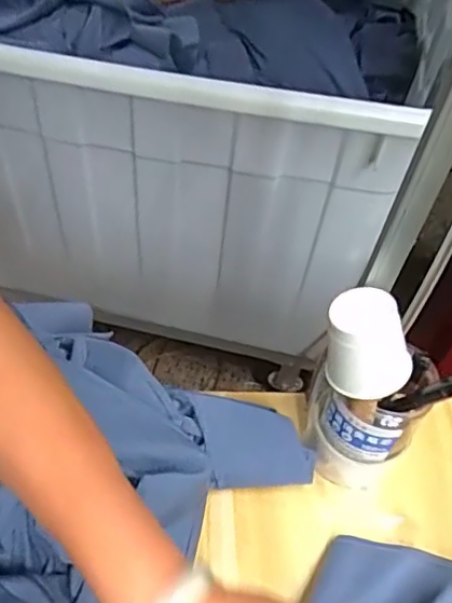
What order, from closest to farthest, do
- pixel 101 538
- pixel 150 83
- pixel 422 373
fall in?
pixel 101 538, pixel 422 373, pixel 150 83

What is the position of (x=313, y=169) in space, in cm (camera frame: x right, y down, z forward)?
(11.6, -17.5, 91.6)

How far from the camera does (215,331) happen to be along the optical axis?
1.266 metres

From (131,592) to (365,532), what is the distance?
28.4 centimetres

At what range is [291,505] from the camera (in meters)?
0.530

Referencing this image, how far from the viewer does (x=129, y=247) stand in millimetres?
1118

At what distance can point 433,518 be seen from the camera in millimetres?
534

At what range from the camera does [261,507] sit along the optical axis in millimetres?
528

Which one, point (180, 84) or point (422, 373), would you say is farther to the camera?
point (180, 84)

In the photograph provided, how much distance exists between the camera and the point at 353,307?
17.83 inches

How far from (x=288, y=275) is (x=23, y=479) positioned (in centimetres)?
86.8

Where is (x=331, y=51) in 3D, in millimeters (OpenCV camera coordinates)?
(155, -373, 1043)

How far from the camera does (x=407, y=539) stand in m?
0.514

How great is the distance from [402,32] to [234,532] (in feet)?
3.325

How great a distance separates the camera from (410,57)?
3.877ft

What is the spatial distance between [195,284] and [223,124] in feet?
1.258

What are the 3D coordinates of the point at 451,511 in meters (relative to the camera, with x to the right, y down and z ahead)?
(0.191, 0.182, 0.545)

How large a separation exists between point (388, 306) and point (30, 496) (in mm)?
271

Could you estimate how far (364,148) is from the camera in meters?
0.854

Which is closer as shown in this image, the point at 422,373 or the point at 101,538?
the point at 101,538

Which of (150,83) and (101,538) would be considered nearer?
(101,538)

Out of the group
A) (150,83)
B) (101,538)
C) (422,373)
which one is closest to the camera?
(101,538)

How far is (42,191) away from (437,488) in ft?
2.520
